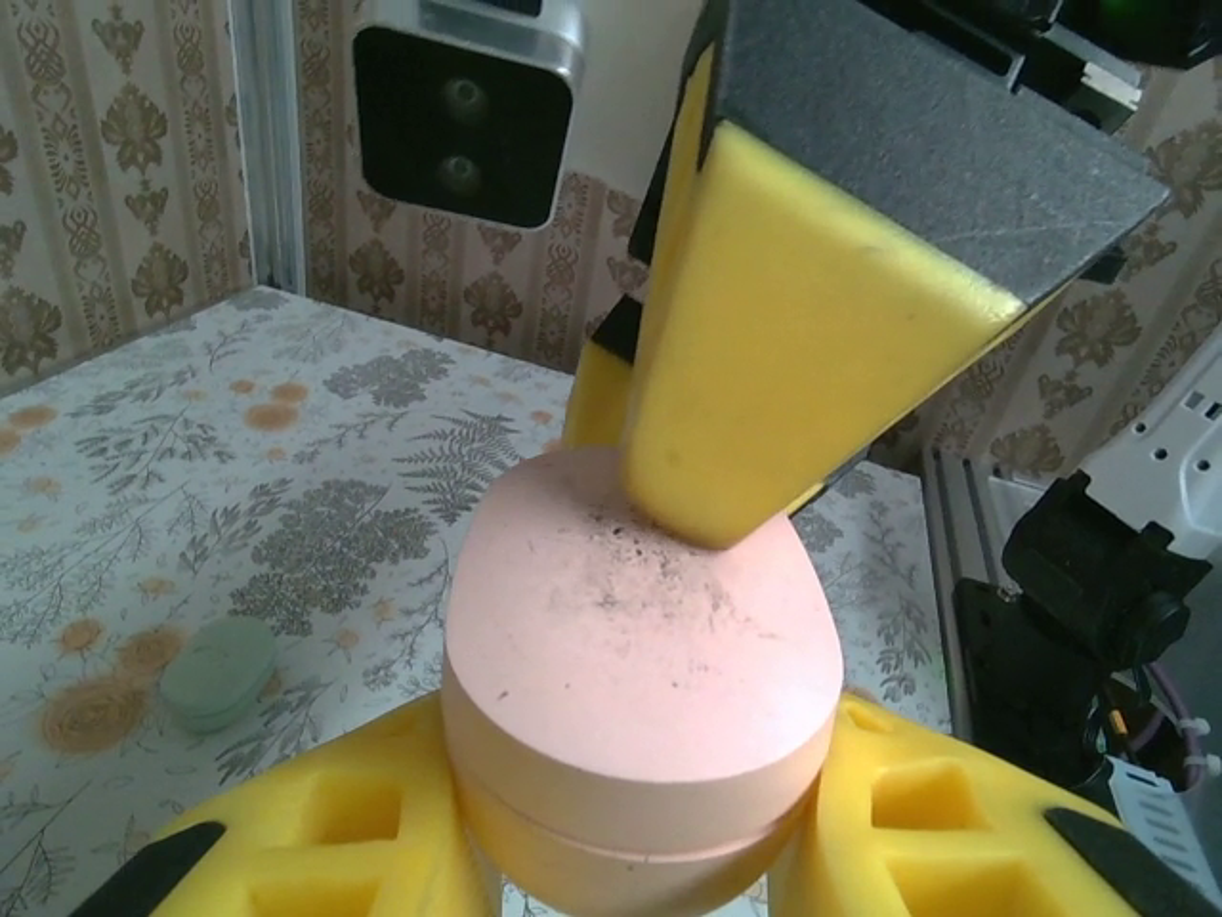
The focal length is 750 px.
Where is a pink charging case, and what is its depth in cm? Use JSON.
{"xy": [642, 682], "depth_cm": 6.4}
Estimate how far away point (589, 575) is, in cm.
7.4
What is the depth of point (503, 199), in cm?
16.0
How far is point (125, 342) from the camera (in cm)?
65.1
